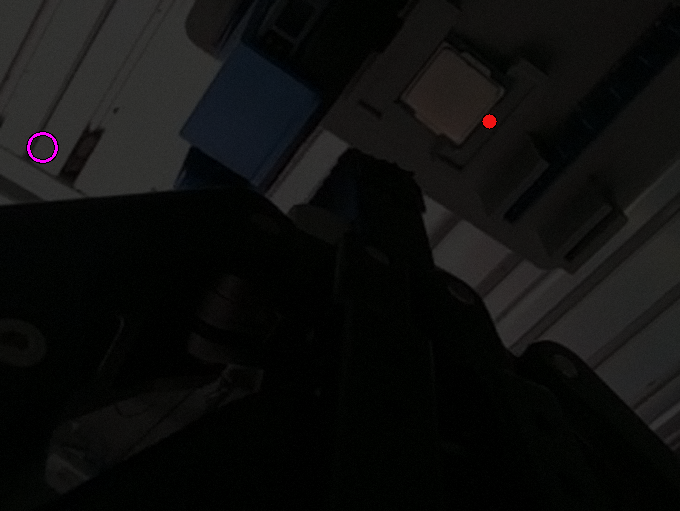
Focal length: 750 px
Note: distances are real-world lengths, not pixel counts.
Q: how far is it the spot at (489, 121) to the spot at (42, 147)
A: 20.1 cm
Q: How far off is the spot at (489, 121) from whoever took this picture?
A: 31.2 cm
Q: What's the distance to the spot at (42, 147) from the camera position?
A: 33.9 cm
